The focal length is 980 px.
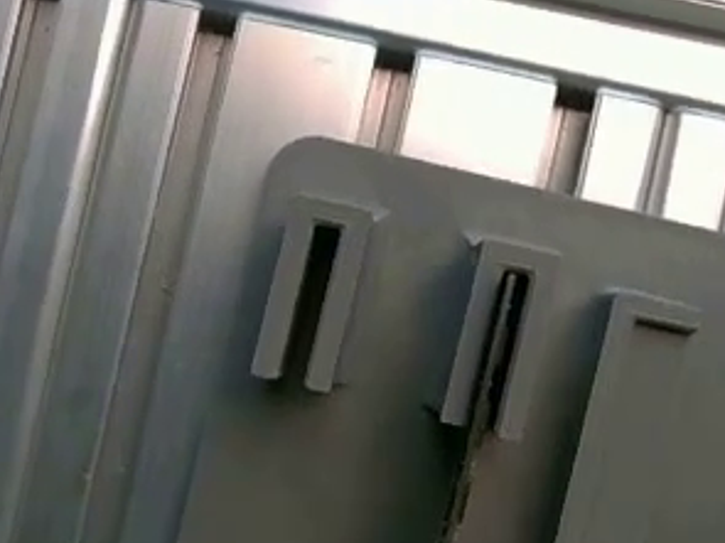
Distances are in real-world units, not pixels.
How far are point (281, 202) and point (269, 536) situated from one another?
7.0 centimetres

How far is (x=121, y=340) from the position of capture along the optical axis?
0.210m

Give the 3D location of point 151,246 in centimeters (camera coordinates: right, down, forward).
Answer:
(-4.6, -0.5, 21.1)

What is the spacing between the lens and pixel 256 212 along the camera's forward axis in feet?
0.685

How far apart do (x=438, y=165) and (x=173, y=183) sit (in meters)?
0.058

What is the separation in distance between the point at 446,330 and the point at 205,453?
0.186 ft

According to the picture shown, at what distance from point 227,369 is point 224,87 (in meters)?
0.061

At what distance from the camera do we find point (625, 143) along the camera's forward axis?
211 millimetres

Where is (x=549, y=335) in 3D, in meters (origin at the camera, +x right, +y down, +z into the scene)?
(0.038, 0.013, 0.203)

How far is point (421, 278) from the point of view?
0.204m

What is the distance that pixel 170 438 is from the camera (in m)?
0.208

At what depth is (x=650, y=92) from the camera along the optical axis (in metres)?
0.211

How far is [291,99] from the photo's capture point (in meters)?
0.211

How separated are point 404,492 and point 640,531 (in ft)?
0.155

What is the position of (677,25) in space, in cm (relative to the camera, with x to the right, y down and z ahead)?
(6.8, -5.3, 21.1)

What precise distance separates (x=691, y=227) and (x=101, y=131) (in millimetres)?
127

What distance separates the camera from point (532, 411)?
203 mm

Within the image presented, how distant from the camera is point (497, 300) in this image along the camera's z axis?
0.180 meters
